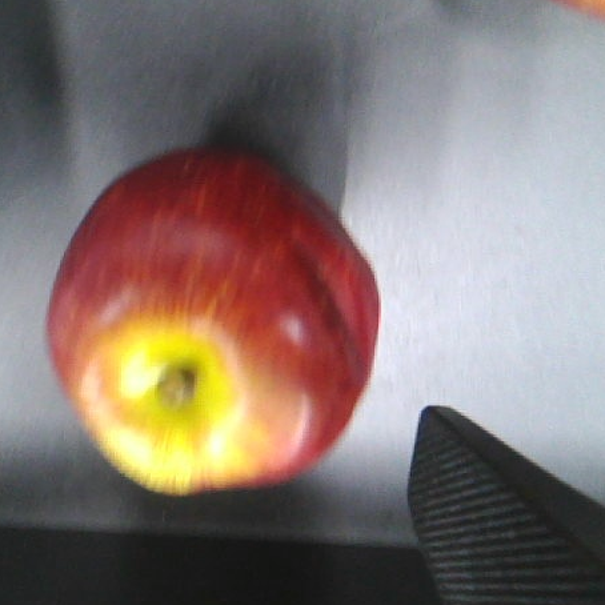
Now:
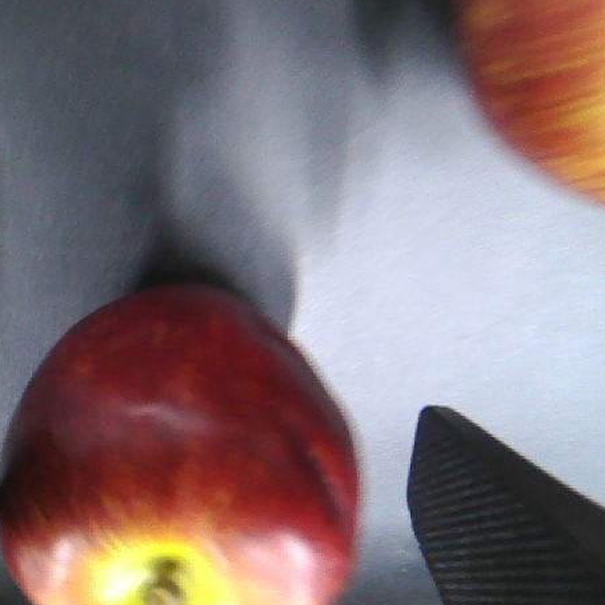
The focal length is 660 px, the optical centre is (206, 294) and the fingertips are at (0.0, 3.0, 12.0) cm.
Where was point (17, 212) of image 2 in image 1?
[89, 97]
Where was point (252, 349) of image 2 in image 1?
[270, 184]
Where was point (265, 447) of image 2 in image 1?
[269, 252]
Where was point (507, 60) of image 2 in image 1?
out of view
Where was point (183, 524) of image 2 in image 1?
[190, 312]
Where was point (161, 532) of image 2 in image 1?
[171, 318]
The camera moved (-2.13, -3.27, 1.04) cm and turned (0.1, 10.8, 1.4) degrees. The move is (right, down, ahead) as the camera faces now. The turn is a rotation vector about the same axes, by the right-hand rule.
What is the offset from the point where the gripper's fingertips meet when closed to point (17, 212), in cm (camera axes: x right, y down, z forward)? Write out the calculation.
Match in image 1: (89, 97)
Lens distortion: small
Without the rotation = (89, 97) rotated by (-0.1, -10.8, -1.4) degrees = (-50, 92)
Shift in y = 92 - 212 = -120 px
Pixels from centre = 92 - 294 = -202 px
Depth = (focal length × move down - pixels from centre × move ahead) / shift = (660 × (-3.27) - (-202) × 1.04) / (-120) = (-2158.2 - (-210.08)) / (-120) = -1948.12 / (-120) = 16.2 cm
Right of the camera = (x - centre x) × depth / focal length = (17 - 206) × 16.2 / 660 = -4.6 cm
Down from the camera = (y - centre y) × depth / focal length = (212 - 294) × 16.2 / 660 = -2.0 cm
From the fingertips = (right, down, depth) - fingertips = (-4.6, -2.0, 16.2) - (0.0, 3.0, 12.0) = (-4.6, -5.0, 4.2) cm
Is that point where the fingertips would close? no
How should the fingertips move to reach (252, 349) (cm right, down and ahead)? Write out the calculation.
Match in image 1: (270, 184)
Lens distortion: small
Without the rotation = (270, 184) rotated by (-0.1, -10.8, -1.4) degrees = (143, 185)
Shift in y = 185 - 349 = -164 px
Pixels from centre = 185 - 294 = -109 px
Depth = (focal length × move down - pixels from centre × move ahead) / shift = (660 × (-3.27) - (-109) × 1.04) / (-164) = (-2158.2 - (-113.36)) / (-164) = -2044.84 / (-164) = 12.5 cm
Right of the camera = (x - centre x) × depth / focal length = (252 - 206) × 12.5 / 660 = 0.9 cm
Down from the camera = (y - centre y) × depth / focal length = (349 - 294) × 12.5 / 660 = 1.0 cm
From the fingertips = (right, down, depth) - fingertips = (0.9, 1.0, 12.5) - (0.0, 3.0, 12.0) = (0.9, -2.0, 0.5) cm
Is that point where the fingertips would close? maybe
